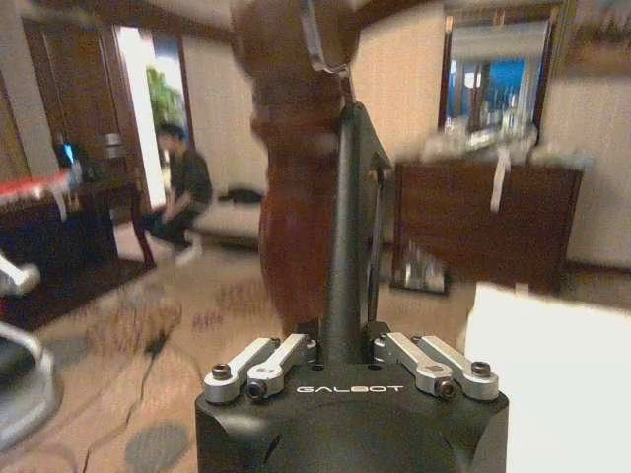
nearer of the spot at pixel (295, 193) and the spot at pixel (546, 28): The spot at pixel (295, 193).
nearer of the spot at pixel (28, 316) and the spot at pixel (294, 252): The spot at pixel (294, 252).
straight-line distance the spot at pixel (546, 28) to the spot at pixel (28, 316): 3.90 m.
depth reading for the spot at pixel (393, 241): 3.07 m.
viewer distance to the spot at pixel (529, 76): 2.73 m.
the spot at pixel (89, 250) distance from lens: 3.14 m.
